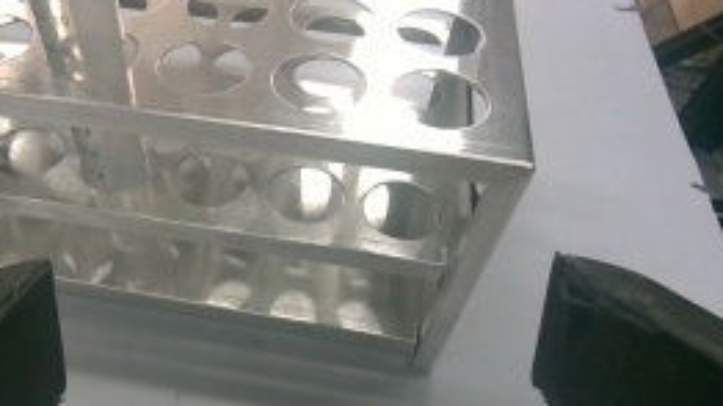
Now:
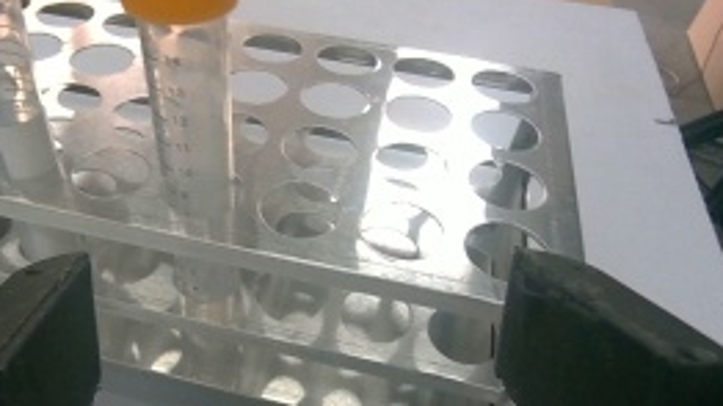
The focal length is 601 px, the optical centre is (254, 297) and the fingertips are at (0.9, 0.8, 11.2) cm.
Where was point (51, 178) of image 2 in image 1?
out of view
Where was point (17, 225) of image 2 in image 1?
out of view
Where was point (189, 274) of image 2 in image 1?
[93, 159]
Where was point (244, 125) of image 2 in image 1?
out of view
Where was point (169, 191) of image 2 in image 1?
[56, 53]
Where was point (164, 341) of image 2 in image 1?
[101, 249]
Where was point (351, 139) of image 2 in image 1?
out of view
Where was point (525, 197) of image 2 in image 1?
[463, 46]
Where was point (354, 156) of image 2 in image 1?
[268, 11]
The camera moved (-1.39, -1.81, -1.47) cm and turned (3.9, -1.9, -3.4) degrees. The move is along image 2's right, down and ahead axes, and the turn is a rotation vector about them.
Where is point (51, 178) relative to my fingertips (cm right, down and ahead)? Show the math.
Match in image 1: out of view, so can't triangulate
Depth by eye ≈ 14.3 cm
Right of the camera = (x - centre x) × depth / focal length = (51 - 254) × 14.3 / 601 = -4.8 cm
Down from the camera = (y - centre y) × depth / focal length = (178 - 297) × 14.3 / 601 = -2.8 cm
Offset = (right, down, depth) - fingertips = (-4.8, -2.8, 14.3) - (0.9, 0.8, 11.2) = (-5.7, -3.6, 3.1) cm
Would the fingertips close on that exact spot? no
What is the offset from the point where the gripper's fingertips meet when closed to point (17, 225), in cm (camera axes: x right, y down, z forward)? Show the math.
Match in image 1: out of view, so can't triangulate
Depth by eye ≈ 15.0 cm
Right of the camera = (x - centre x) × depth / focal length = (17 - 254) × 15.0 / 601 = -5.9 cm
Down from the camera = (y - centre y) × depth / focal length = (225 - 297) × 15.0 / 601 = -1.8 cm
Offset = (right, down, depth) - fingertips = (-5.9, -1.8, 15.0) - (0.9, 0.8, 11.2) = (-6.8, -2.6, 3.8) cm
Would the fingertips close on that exact spot? no
